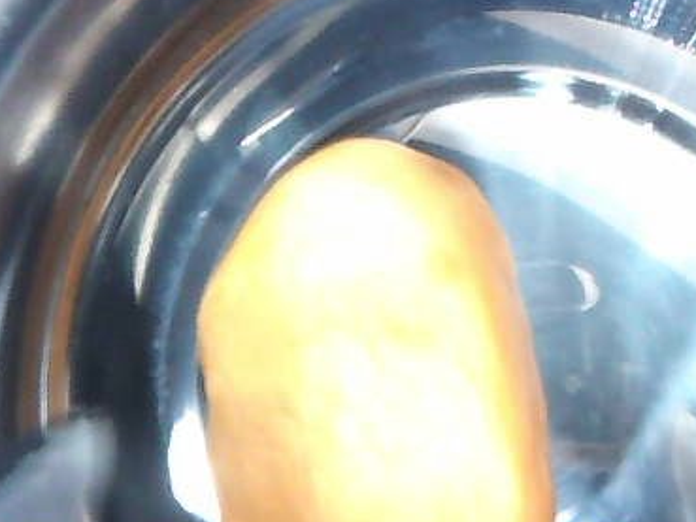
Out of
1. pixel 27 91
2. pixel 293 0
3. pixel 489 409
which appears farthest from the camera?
pixel 293 0

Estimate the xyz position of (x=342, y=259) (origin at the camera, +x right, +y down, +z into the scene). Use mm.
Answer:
(-1, 0, 126)

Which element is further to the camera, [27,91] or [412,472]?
[27,91]

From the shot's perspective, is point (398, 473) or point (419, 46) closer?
point (398, 473)

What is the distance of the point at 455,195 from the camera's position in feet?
0.426

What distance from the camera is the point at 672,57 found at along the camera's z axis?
175 mm

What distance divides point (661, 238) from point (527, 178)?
0.032 metres

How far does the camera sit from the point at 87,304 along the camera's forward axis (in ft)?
0.571

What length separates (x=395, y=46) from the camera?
0.180 meters

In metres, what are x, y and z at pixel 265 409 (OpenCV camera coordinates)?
(-0.012, 0.022, 0.127)

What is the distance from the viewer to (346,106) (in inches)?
7.34

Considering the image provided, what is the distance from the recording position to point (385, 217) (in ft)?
0.410

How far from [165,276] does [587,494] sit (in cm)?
10.2

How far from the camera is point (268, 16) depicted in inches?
6.66

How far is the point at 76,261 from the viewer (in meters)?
0.169

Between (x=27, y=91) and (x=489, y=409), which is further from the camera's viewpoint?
(x=27, y=91)

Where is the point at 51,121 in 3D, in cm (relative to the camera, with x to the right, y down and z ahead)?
(-5.0, -2.4, 14.9)

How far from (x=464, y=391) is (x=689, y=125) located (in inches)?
3.83

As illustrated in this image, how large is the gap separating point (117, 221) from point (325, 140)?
0.155 feet

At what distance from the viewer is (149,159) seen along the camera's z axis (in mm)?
175

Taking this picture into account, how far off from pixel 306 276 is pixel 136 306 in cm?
6.7

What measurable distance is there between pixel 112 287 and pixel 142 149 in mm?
29

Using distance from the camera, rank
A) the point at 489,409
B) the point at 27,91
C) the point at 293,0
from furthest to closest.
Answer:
the point at 293,0
the point at 27,91
the point at 489,409
